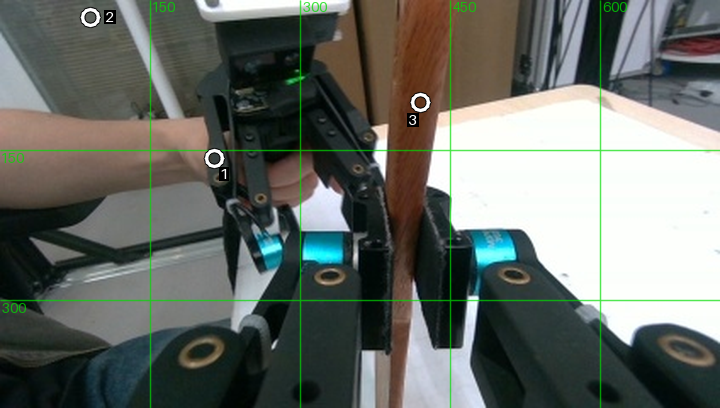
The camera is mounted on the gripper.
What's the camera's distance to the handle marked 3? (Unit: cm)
7.5 centimeters.

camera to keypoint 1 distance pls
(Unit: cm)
18.2 centimeters.

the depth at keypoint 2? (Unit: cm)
203.3 centimeters.

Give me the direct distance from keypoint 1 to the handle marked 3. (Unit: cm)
13.5 centimeters.

